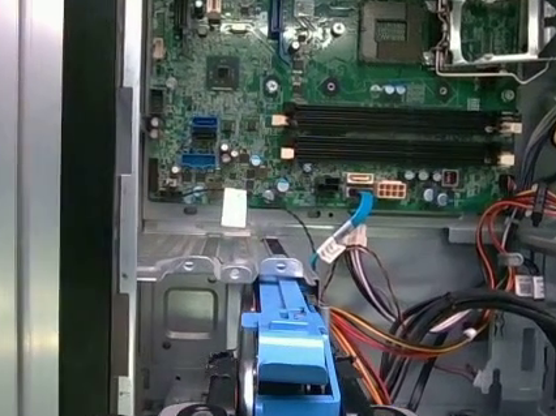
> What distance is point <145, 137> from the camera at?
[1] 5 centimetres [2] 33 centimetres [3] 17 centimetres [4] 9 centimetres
[2]
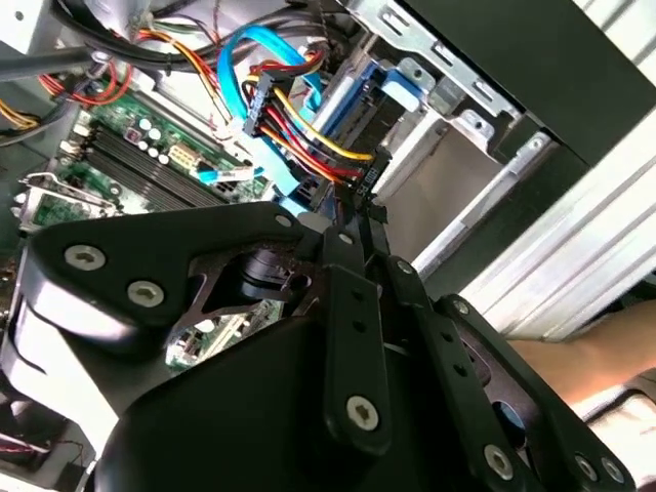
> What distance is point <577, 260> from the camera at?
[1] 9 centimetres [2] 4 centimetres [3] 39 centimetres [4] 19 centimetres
[3]
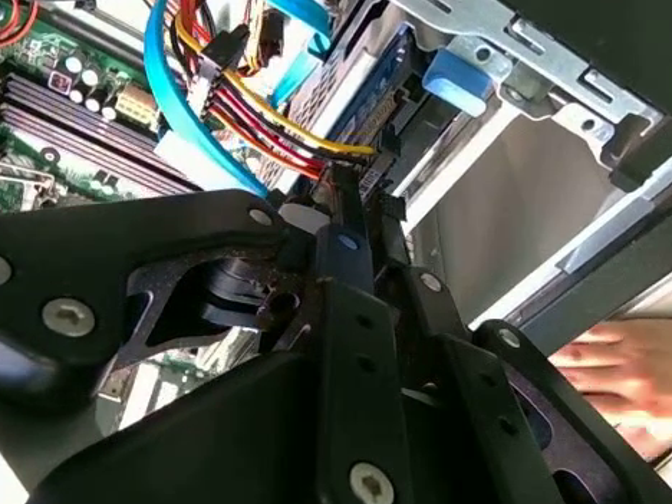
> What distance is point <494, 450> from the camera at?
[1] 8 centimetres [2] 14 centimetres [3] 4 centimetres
[1]
